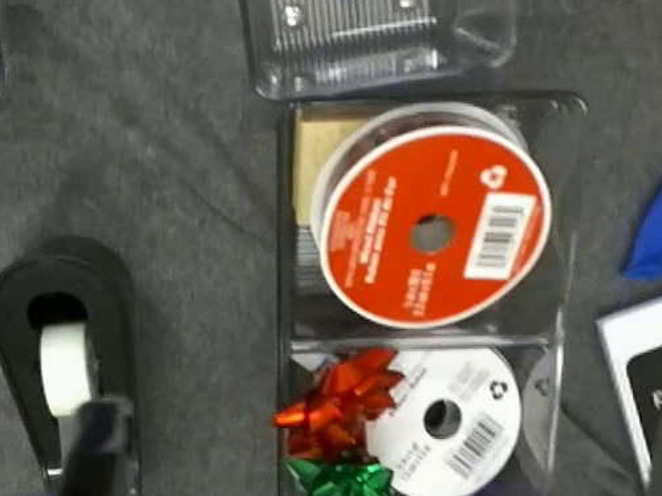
How far away from the viewer does the black tape dispenser seen at (61, 292) sit? A rough figure will do.
=> Around 42 centimeters.
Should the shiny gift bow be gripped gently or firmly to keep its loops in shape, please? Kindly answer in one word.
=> Gently
What's the z-distance of pixel (344, 159) from the camera? A rough figure will do.
=> Around 43 centimeters.
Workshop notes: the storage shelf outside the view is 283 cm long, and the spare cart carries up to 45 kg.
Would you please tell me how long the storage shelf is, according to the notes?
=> 283 cm
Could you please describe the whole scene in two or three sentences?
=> A clear plastic container with separate compartments sits on a dark grey surface, holding ribbon spools and shiny red and green gift bows. A black tape dispenser is on the left, and another clear plastic item is at the top. Parts of a blue object and a black and white object show at the right edge.
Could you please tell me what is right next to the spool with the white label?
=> A shiny red bow and a shiny green bow are right next to the spool with the white label.
